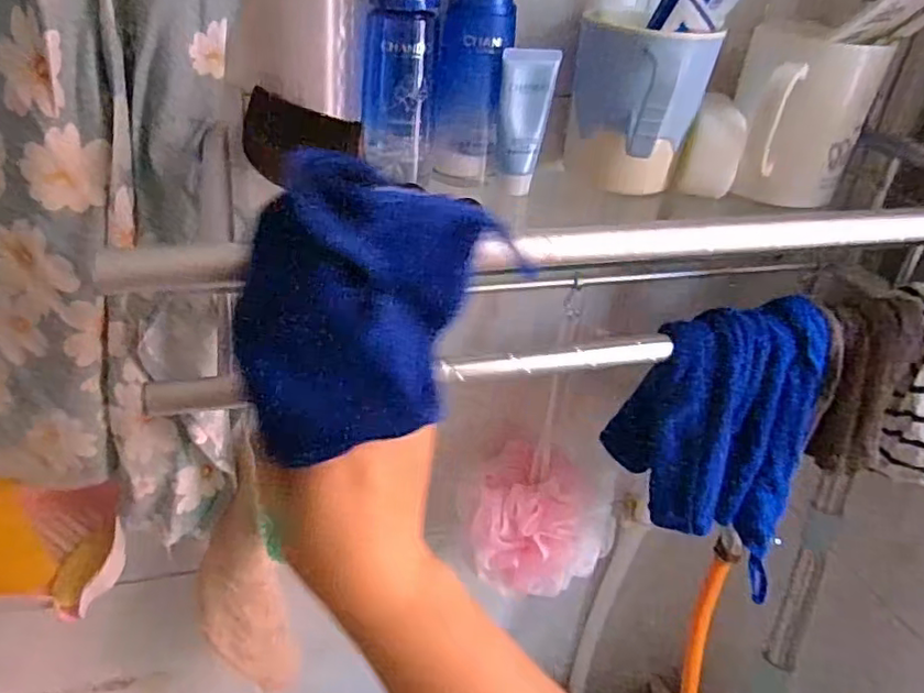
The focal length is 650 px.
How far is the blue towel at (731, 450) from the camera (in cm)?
46.0
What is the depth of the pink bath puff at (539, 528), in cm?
57.2
